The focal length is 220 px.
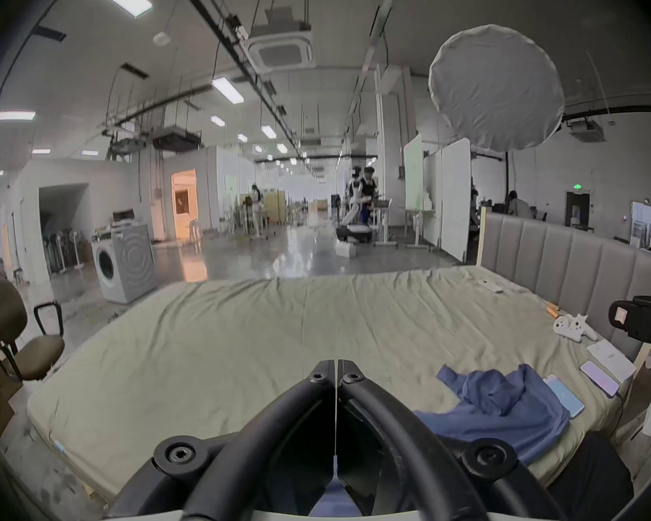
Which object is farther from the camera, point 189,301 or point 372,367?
point 189,301

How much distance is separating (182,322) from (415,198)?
4.197m

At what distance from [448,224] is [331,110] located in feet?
20.645

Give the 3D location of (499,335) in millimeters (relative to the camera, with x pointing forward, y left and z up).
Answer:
(548, -553, -241)

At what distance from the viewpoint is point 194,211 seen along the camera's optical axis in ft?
21.065

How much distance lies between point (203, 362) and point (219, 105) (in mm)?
8079

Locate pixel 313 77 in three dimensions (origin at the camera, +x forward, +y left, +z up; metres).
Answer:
(5.381, 0.439, 5.610)

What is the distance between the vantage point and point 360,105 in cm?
618.9

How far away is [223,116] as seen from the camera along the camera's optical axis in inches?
242.31

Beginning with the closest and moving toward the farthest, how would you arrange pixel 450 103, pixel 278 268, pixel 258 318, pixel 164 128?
pixel 258 318 < pixel 450 103 < pixel 278 268 < pixel 164 128

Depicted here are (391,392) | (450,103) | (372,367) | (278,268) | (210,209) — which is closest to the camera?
(391,392)

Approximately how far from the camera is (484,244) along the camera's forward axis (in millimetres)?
1152

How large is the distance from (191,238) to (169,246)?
0.719 metres

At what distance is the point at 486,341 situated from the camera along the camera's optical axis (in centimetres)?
54.0

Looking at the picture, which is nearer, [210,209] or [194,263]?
[194,263]

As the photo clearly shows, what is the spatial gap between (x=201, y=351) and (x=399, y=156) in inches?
246.98

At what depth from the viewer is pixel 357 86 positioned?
5251 mm

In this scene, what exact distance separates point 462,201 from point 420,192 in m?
1.244

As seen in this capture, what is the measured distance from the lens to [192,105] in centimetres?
530.1

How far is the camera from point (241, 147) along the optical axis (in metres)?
6.954

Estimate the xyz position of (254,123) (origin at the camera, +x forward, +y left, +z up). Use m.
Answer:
(6.467, 2.449, 4.638)

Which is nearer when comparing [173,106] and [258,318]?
[258,318]

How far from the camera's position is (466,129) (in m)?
1.075
